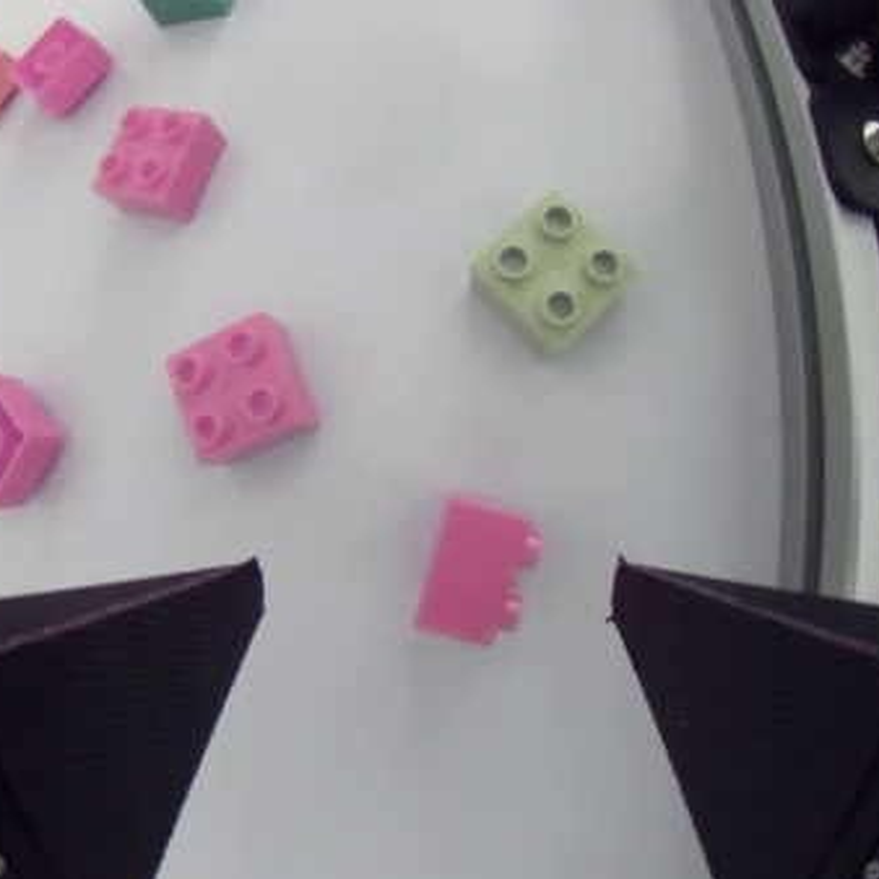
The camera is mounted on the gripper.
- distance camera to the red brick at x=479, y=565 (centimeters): 12.9
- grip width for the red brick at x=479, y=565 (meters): 0.021
